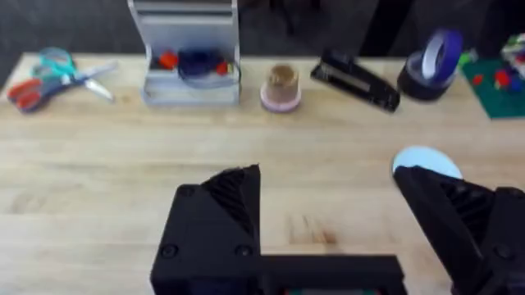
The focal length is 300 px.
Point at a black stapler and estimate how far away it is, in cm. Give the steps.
Location: (338, 70)
Endpoints: (320, 62), (399, 97)
Size in pixels = √((399 - 320)² + (97 - 62)²) = 86 px
True size ≈ 16.7 cm
Distance from the camera = focal length · true size / size in pixels = 300 · 16.7 / 86 = 58.3 cm
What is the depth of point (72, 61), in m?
0.63
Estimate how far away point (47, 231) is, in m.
0.45
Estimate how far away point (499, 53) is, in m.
0.66
